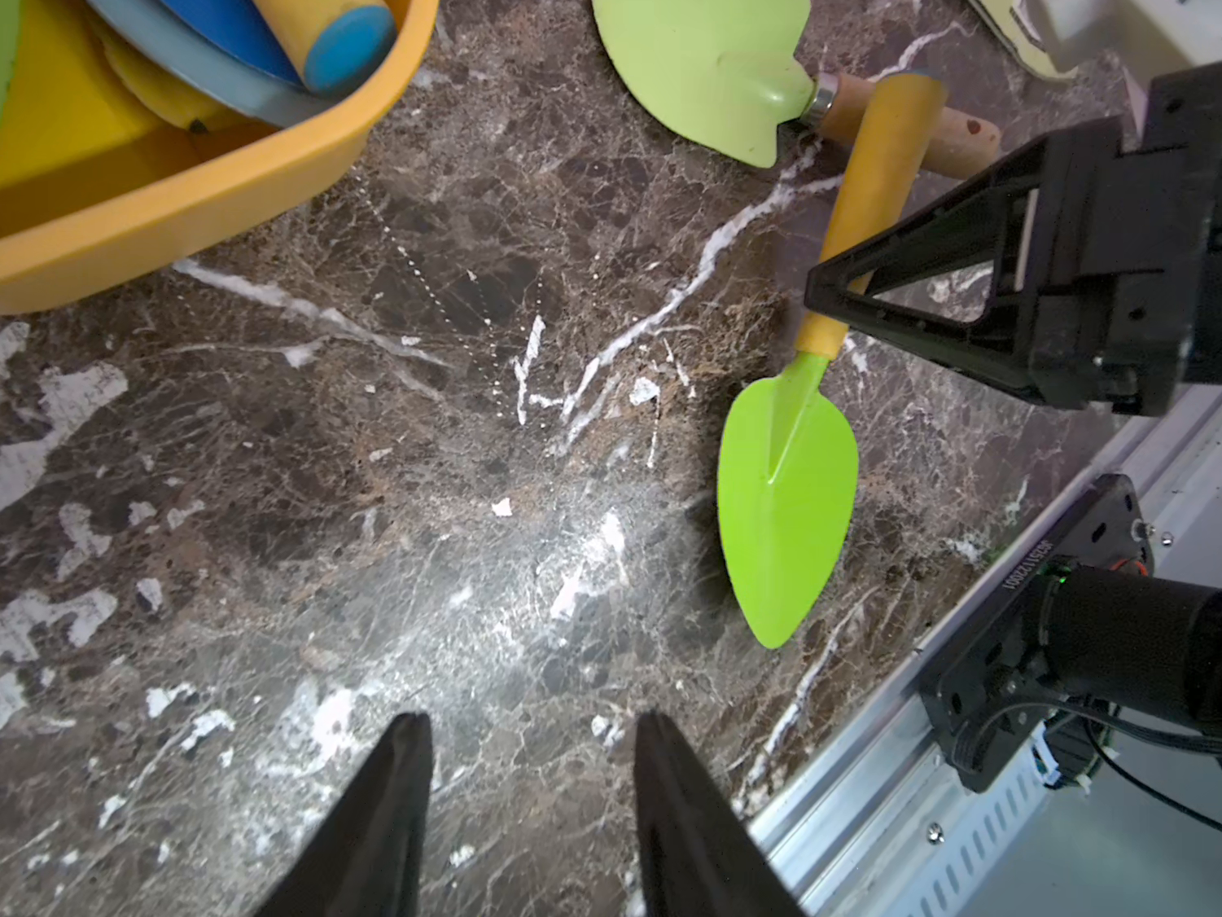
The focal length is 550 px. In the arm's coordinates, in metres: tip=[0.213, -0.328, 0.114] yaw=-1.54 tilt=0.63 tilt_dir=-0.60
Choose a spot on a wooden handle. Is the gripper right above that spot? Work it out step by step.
Wooden handle: pixel (965, 144)
Going straight down, the gripper lands at: (420, 599)
Error right in the image ≈ 0.225 m
Error up in the image ≈ 0.169 m
Image right, in the arm's axes = (cos(yaw), sin(yaw)) = (cos(-1.54), sin(-1.54)) = (0.031, -1.000)
Image up, in the arm's axes = (-sin(yaw), cos(yaw)) = (1.000, 0.031)
Move = error right · image right + error up · image up = 0.225 · (0.031, -1.000) + 0.169 · (1.000, 0.031) = (0.176, -0.220) m
New position = tip + move = (0.213, -0.328) + (0.176, -0.220) = (0.389, -0.548) m
Length of the move = √(0.176² + (-0.220)²) = 0.282 m
Lined up (within 0.02 m)? 0.282 ≥ 0.02, so no
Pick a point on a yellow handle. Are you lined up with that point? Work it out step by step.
Yellow handle: pixel (900, 120)
Going straight down, the gripper lands at: (420, 599)
Error right in the image ≈ 0.170 m
Error up in the image ≈ 0.163 m
Image right, in the arm's axes = (cos(yaw), sin(yaw)) = (cos(-1.54), sin(-1.54)) = (0.031, -1.000)
Image up, in the arm's axes = (-sin(yaw), cos(yaw)) = (1.000, 0.031)
Move = error right · image right + error up · image up = 0.170 · (0.031, -1.000) + 0.163 · (1.000, 0.031) = (0.168, -0.165) m
New position = tip + move = (0.213, -0.328) + (0.168, -0.165) = (0.381, -0.493) m
Length of the move = √(0.168² + (-0.165)²) = 0.235 m
Lined up (within 0.02 m)? 0.235 ≥ 0.02, so no
